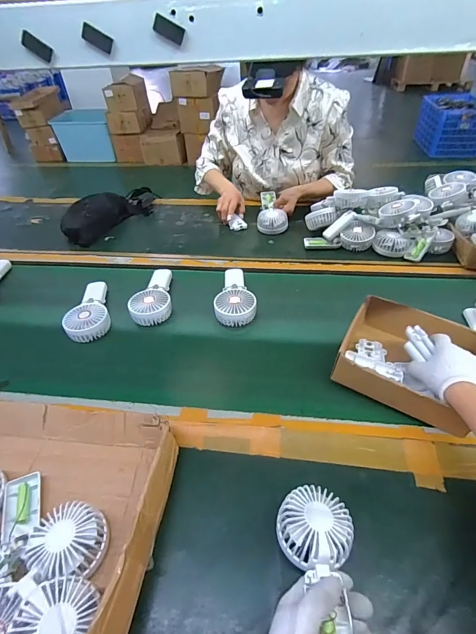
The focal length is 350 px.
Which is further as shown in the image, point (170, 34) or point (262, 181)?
point (262, 181)

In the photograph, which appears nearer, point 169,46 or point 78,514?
point 169,46

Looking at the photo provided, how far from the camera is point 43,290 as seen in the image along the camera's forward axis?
0.873m

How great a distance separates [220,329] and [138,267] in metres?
0.299

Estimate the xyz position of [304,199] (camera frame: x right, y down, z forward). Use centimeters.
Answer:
(21.0, -37.2, 108.9)

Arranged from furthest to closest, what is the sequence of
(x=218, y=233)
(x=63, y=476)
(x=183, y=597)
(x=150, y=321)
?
(x=218, y=233) > (x=150, y=321) > (x=63, y=476) > (x=183, y=597)

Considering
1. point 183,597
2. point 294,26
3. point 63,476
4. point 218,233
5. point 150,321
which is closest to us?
point 294,26

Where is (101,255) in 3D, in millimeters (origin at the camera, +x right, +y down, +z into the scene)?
(-382, -174, 968)

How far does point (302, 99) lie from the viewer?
0.991 m

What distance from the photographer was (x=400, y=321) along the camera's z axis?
25.52 inches

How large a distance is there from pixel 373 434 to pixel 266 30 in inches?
20.11

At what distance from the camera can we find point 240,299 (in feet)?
2.391

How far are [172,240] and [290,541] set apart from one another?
0.813 metres

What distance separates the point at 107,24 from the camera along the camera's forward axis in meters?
0.254

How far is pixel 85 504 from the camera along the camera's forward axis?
454 millimetres

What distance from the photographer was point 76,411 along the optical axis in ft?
1.779

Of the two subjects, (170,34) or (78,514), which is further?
(78,514)

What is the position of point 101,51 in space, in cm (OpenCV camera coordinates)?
(-10.5, -20.6, 26.5)

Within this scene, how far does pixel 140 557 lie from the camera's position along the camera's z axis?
39.5 cm

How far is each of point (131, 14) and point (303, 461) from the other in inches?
21.01

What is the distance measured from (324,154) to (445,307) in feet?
2.033

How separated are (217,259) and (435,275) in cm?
53.1

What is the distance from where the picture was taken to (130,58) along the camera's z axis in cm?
26.6
